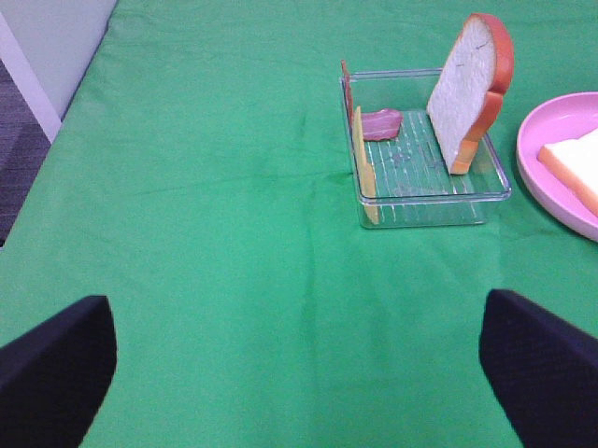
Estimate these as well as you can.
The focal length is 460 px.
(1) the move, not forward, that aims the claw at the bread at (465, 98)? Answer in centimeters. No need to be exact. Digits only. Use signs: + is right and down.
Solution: (17, -1)
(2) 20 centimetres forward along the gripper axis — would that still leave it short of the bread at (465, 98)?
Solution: Yes
